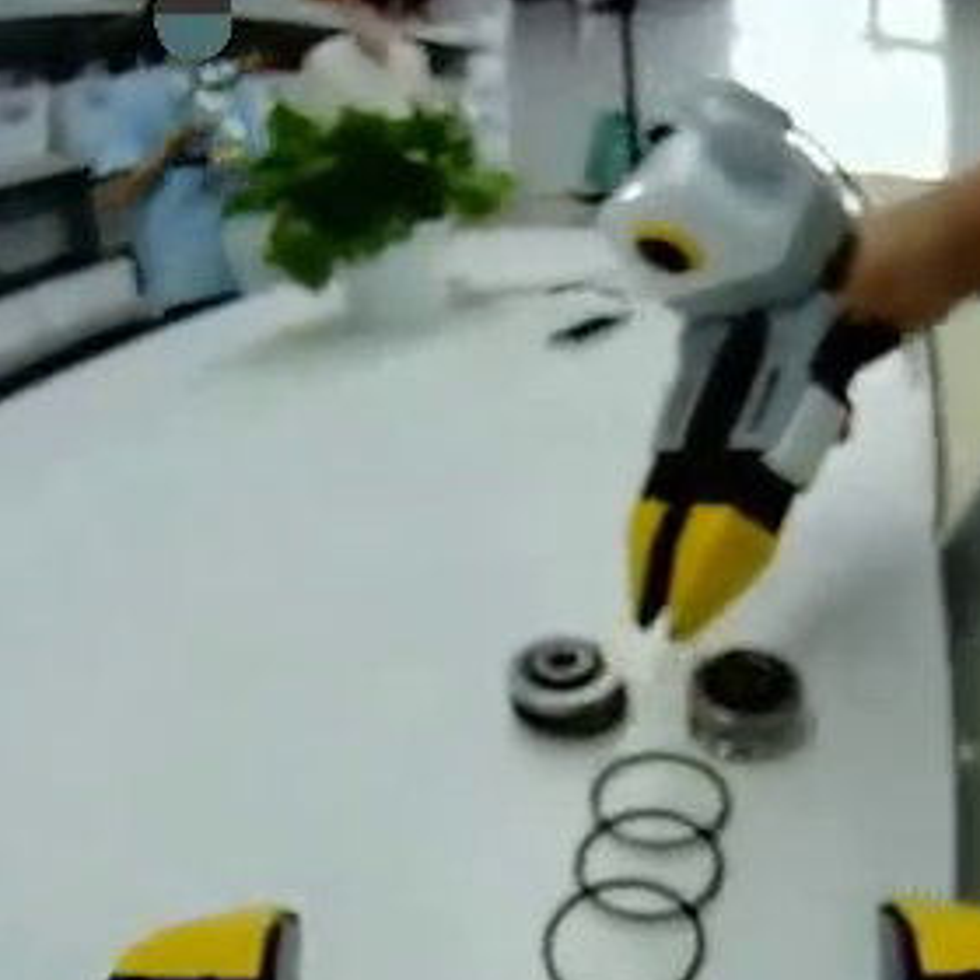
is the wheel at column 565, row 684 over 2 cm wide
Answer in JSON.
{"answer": true}
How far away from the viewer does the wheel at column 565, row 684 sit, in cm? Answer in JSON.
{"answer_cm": 26}
